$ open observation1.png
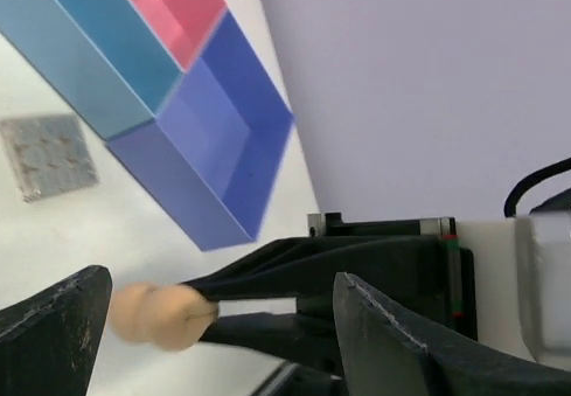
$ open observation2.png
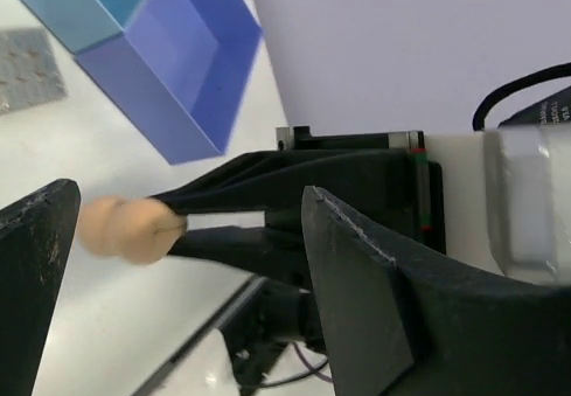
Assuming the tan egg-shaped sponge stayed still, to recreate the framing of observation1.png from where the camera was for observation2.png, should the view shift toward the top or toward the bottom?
toward the top
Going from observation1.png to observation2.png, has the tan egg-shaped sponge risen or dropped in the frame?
risen
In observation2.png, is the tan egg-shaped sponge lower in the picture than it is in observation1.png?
no
